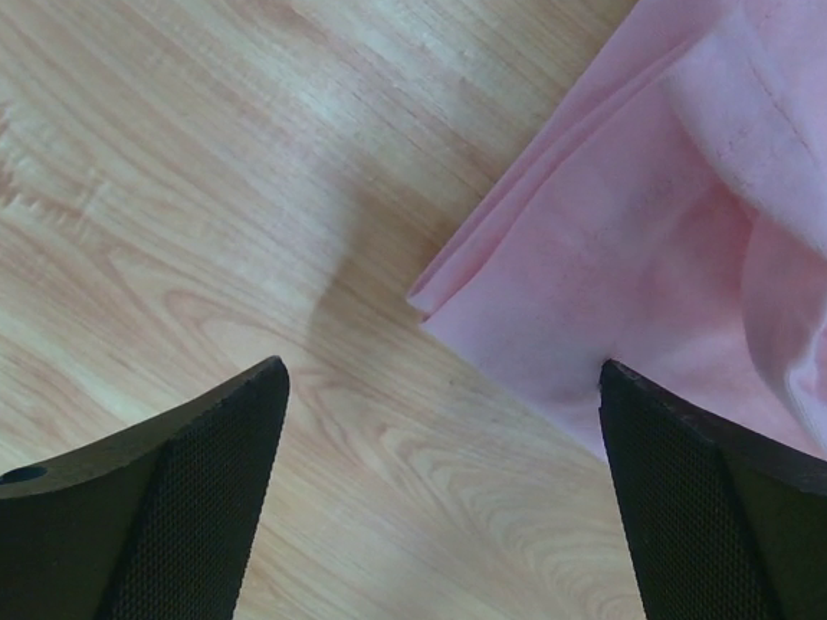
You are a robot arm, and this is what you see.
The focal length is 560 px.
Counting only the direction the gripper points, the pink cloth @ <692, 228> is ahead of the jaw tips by 2.2 cm.
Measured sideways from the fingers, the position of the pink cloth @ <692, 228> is 6.2 cm to the right.
